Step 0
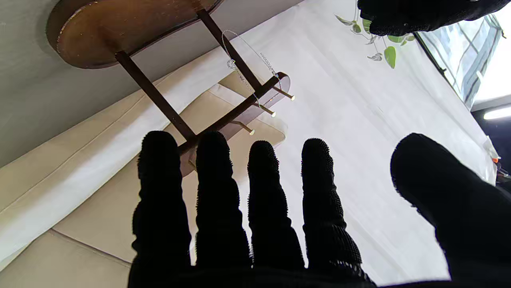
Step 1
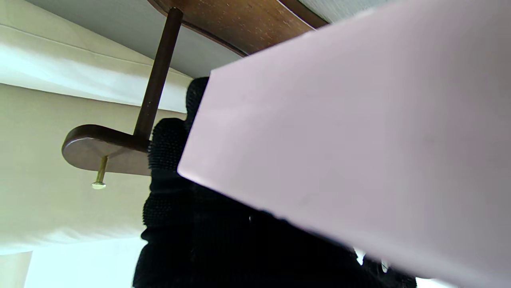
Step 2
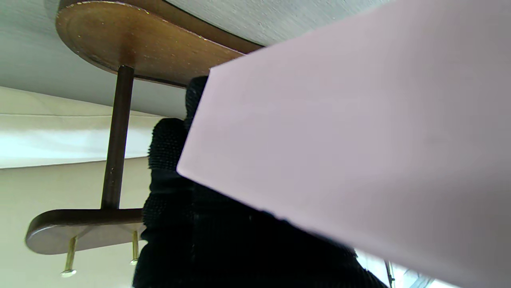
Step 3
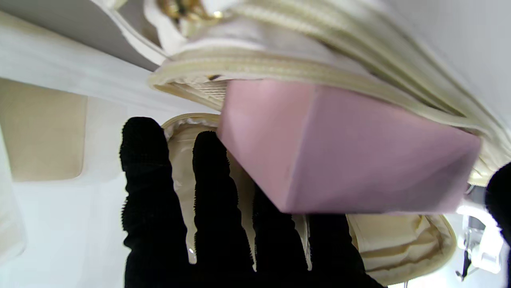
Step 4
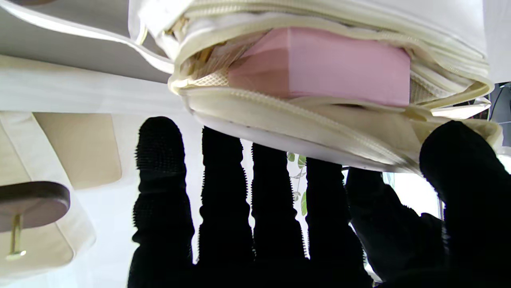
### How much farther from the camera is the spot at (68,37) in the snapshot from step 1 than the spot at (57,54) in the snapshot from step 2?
10 centimeters

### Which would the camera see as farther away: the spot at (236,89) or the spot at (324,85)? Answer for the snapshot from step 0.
the spot at (324,85)

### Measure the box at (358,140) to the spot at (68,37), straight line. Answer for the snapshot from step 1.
about 44 centimeters

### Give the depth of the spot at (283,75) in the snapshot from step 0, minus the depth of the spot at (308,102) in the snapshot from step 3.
30 centimeters

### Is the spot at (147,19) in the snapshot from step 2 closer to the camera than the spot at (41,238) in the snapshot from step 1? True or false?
true

